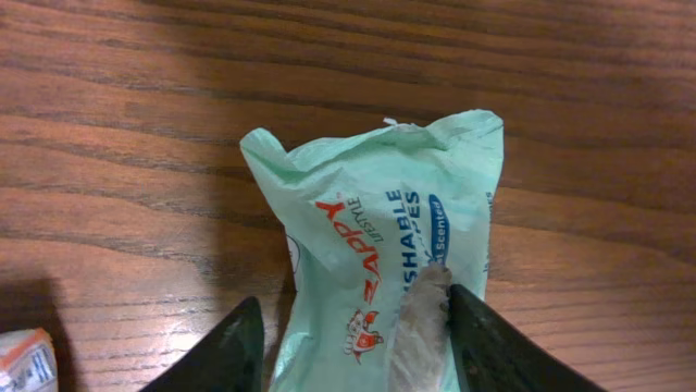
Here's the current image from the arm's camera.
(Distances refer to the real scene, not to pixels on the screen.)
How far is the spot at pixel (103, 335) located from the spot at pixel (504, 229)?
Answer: 5 in
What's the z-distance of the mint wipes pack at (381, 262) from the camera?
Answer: 4 in
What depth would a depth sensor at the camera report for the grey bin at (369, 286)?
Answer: I can't find the grey bin in this picture.
